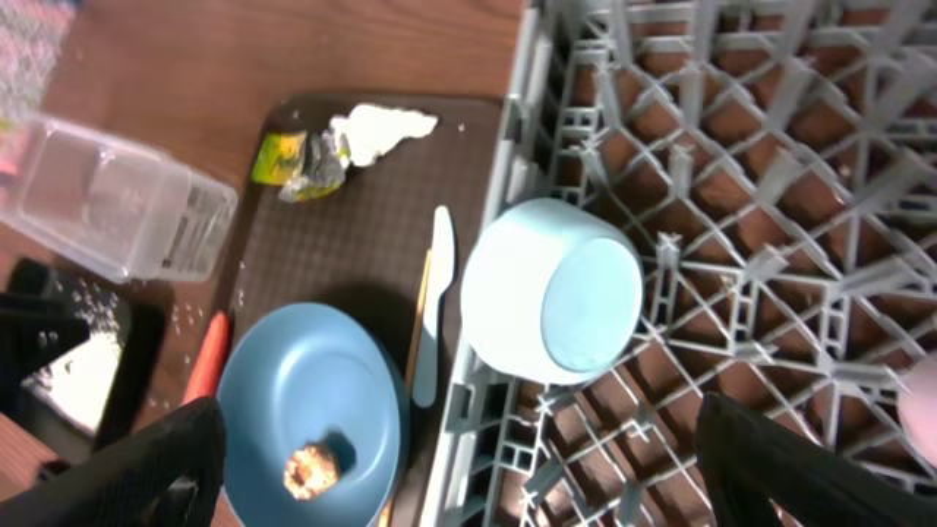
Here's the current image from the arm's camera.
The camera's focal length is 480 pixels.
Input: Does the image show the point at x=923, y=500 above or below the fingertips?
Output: Below.
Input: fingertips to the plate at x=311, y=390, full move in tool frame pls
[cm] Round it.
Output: 14 cm left, 22 cm down and 28 cm forward.
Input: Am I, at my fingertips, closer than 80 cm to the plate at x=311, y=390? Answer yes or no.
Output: Yes.
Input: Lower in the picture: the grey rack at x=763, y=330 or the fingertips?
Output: The fingertips.
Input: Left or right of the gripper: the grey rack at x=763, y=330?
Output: Right.
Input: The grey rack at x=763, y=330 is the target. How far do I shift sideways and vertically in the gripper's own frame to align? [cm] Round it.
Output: 20 cm right and 10 cm down.
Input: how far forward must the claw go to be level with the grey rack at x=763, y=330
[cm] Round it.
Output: 19 cm.
